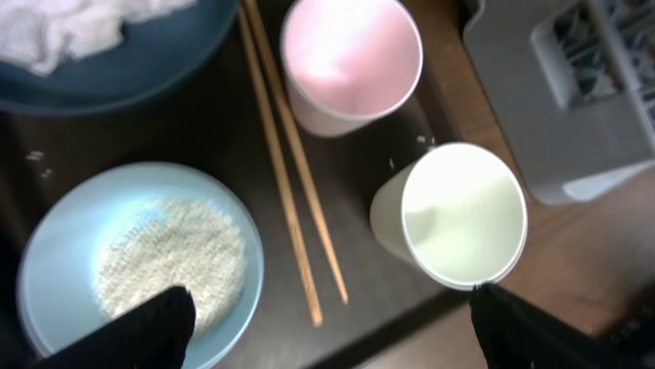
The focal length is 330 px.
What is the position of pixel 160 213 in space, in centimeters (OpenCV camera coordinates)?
(-11.1, 1.9, 21.6)

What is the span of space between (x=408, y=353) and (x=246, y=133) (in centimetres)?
20.5

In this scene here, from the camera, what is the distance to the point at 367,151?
25.9 centimetres

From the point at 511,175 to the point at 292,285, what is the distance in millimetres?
158

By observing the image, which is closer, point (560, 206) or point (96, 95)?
point (96, 95)

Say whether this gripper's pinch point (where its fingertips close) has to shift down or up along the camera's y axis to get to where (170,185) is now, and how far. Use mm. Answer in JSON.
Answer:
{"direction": "up", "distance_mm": 34}

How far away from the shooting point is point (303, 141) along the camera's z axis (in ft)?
0.819

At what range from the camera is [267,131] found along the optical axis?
0.243 m

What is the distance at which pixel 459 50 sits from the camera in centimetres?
28.8

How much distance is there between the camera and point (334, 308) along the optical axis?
0.241 metres

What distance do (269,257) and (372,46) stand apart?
15.6 centimetres

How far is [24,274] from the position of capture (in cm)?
16.6

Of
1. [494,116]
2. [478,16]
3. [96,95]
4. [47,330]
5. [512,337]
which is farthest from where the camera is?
[494,116]

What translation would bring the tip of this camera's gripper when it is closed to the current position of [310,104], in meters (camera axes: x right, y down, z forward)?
(-0.009, -0.075, 0.076)

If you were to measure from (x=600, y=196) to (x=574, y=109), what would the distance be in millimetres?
129

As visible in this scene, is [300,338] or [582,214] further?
[582,214]

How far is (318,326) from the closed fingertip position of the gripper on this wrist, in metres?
0.158

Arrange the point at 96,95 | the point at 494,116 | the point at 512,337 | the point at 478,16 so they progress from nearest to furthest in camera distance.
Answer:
the point at 512,337
the point at 96,95
the point at 478,16
the point at 494,116

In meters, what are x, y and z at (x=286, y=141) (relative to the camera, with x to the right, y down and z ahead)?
(-0.032, -0.032, 0.245)

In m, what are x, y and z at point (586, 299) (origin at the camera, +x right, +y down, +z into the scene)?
(0.225, 0.101, 0.288)

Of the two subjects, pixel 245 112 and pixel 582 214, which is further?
pixel 582 214

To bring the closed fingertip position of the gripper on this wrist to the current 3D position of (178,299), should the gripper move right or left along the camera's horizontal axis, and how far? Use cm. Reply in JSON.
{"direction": "left", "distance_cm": 4.0}

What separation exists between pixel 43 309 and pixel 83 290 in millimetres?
29

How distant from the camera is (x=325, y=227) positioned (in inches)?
9.61

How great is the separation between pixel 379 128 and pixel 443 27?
0.373 ft

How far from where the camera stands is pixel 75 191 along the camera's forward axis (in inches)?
6.81

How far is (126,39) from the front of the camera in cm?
23.1
